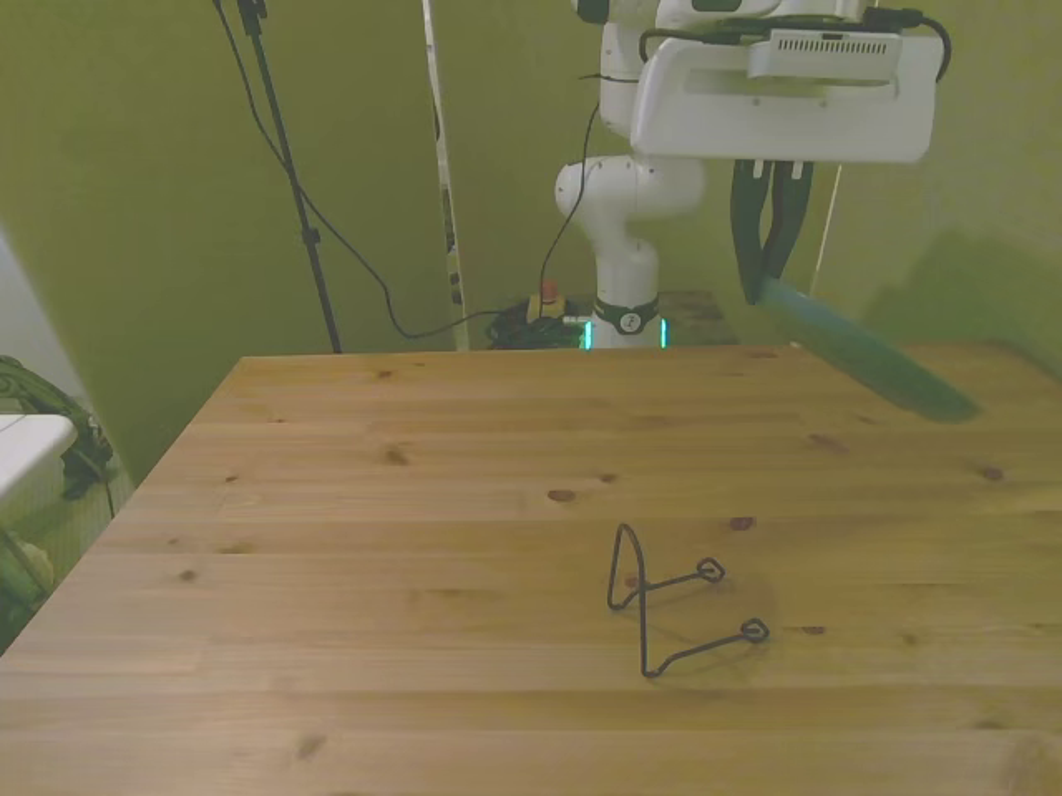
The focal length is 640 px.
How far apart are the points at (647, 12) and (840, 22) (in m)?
0.498
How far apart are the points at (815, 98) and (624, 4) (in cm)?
48.9
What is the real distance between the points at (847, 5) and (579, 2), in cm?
51.6
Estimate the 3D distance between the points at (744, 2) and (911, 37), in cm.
12.5
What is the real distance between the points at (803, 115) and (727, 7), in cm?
8.5
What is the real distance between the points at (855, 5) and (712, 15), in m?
0.085
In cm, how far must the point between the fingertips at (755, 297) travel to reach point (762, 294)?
0.9
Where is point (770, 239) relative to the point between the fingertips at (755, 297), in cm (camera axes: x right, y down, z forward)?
0.3, -3.8, -2.2
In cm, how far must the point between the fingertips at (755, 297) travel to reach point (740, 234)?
4.8
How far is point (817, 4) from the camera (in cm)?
38.3
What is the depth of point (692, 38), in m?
0.404
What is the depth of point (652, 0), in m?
0.800
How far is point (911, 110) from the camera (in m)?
0.423
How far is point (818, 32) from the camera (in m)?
0.399
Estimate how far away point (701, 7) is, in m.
0.394
